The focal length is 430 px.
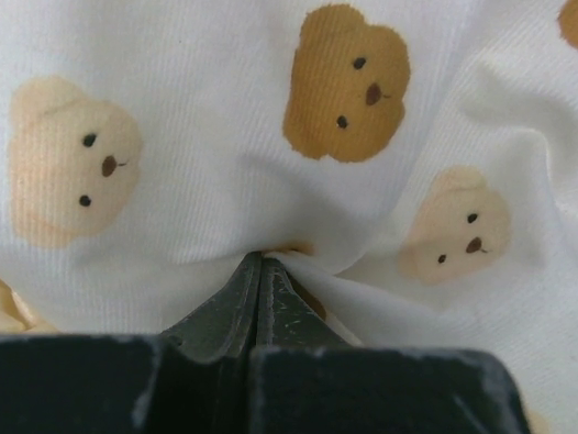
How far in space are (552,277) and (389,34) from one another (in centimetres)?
9.5

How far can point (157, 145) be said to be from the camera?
0.12 meters

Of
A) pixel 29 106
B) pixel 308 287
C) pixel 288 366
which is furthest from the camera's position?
pixel 308 287

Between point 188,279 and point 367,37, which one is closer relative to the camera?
point 367,37

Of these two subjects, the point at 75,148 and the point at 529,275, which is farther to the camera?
the point at 529,275

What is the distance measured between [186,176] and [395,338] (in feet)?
0.27

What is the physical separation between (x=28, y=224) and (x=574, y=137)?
0.16m

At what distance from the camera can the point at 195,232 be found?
12.7cm

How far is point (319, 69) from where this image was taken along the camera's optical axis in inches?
4.50

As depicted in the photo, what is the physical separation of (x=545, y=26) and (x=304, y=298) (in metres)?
0.10

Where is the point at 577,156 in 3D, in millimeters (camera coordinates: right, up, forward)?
(90, 19, 134)

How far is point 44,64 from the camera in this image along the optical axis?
0.10 meters

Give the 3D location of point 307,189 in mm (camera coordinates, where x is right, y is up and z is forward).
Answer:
(5, 8, 124)

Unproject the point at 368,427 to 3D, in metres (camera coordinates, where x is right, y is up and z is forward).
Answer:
(0.006, -0.015, 0.030)

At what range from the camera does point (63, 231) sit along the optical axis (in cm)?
11.4

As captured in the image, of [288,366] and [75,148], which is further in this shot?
[75,148]

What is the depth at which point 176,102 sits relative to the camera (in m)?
0.11

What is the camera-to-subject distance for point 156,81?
111 millimetres

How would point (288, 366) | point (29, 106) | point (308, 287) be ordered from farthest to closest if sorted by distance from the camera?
point (308, 287), point (29, 106), point (288, 366)

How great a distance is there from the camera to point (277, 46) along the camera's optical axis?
11.3 cm

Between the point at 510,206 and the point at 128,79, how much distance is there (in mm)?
122

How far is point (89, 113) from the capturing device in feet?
0.36

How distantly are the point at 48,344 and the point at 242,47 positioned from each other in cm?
9.6
